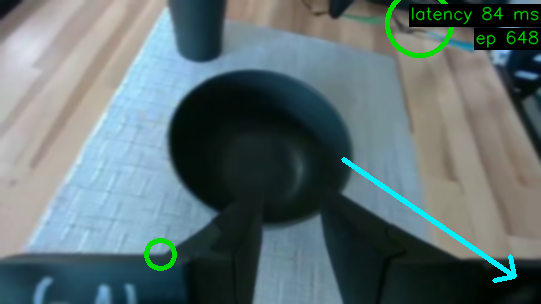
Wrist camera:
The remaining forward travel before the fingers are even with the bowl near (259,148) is 18 centimetres.
